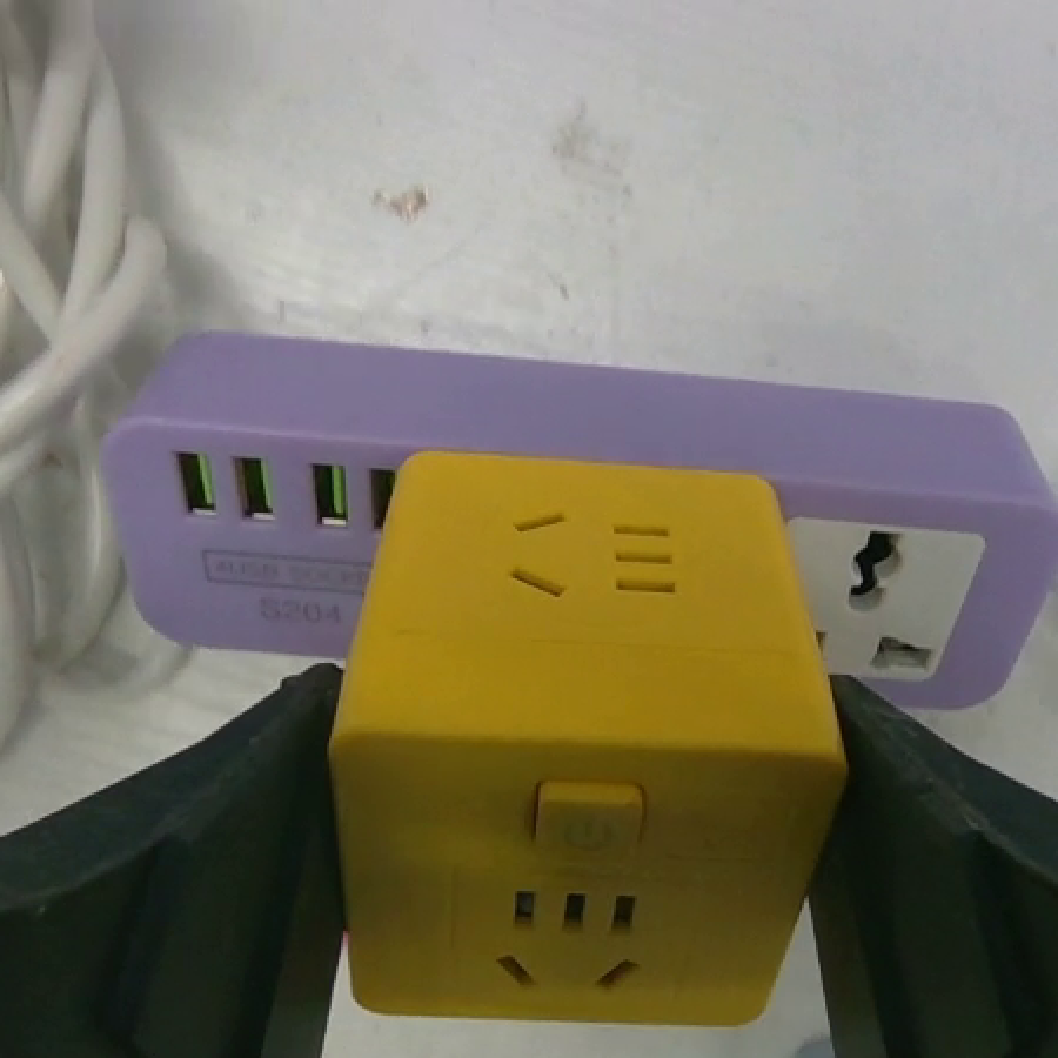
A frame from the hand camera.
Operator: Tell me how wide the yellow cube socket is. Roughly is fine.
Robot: approximately 5 cm
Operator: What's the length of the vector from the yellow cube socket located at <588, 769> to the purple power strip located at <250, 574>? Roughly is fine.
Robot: approximately 8 cm
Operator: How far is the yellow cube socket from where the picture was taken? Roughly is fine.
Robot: approximately 11 cm
